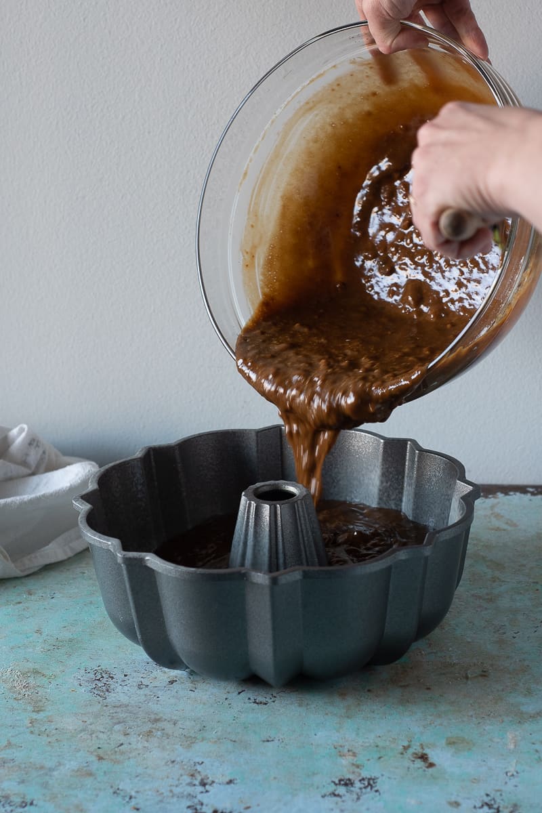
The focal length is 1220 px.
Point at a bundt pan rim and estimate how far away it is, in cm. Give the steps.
Position in the image: (284, 573)
Edges: (80, 524), (473, 517)
Apparent span = sqrt((473 - 80)^2 + (524 - 517)^2) = 393 px
Actual span ≈ 26.0 cm
Depth = focal length * actual span / apparent span = 1220 * 26.0 / 393 = 80.7 cm
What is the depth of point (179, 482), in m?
1.011
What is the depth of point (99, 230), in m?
1.119
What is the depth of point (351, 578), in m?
0.788
